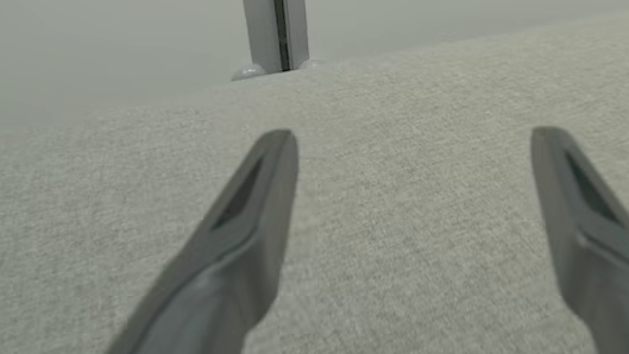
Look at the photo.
| pixel (80, 324) vs pixel (516, 19) nearer camera | Pixel (80, 324). |
| depth reading for pixel (331, 49) | 64.9 cm. |
| dist pixel (516, 19) to pixel (331, 49) | 23.8 cm. |
| shallower of pixel (394, 257) and pixel (5, 114) | Pixel (394, 257). |
